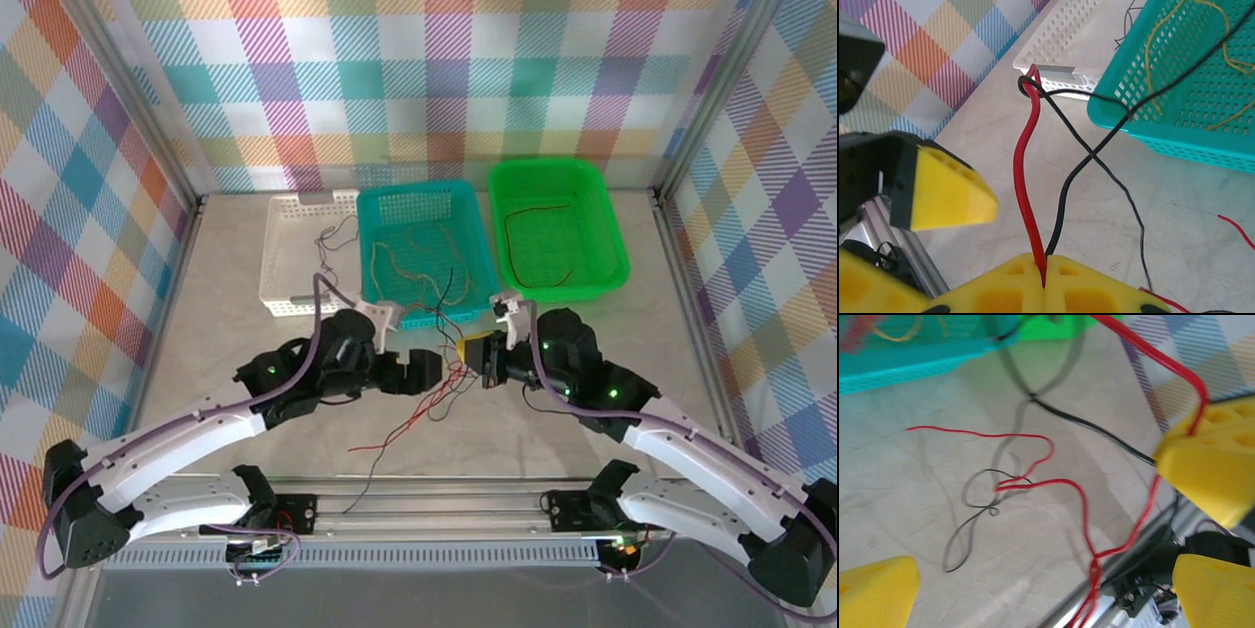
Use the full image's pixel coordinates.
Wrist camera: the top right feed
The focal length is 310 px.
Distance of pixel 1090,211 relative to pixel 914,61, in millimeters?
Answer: 526 millimeters
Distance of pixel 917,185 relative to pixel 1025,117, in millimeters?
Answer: 368 millimeters
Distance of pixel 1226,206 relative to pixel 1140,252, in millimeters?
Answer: 95 millimeters
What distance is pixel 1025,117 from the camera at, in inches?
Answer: 21.6 inches
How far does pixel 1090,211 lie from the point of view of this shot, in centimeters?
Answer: 37.4 centimeters
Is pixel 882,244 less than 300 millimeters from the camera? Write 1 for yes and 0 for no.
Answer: 0
